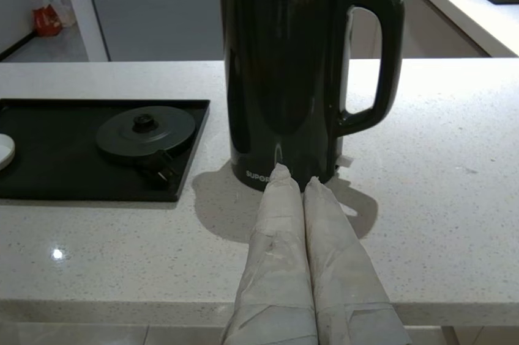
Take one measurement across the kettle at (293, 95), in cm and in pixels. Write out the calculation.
Physical span ≈ 17.3 cm
Edge pixels: (226, 95), (394, 95)
Apparent span = 394 - 226 = 168 px
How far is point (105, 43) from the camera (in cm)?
174.4
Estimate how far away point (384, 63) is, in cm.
36.2
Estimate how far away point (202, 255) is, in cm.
39.6
